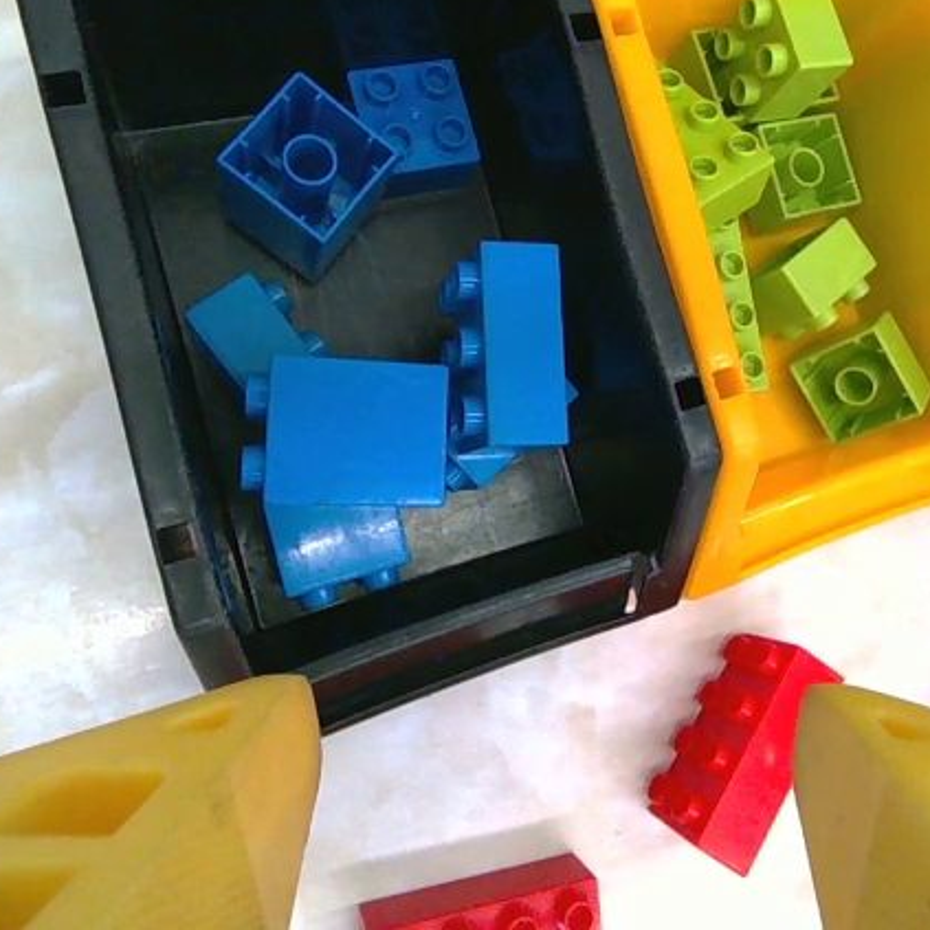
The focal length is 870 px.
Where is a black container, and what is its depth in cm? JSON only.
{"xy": [165, 23], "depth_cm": 19.4}
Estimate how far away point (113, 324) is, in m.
0.162
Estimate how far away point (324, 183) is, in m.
0.211
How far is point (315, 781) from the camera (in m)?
0.095
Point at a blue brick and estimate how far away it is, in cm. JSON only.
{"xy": [304, 172], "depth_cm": 21.9}
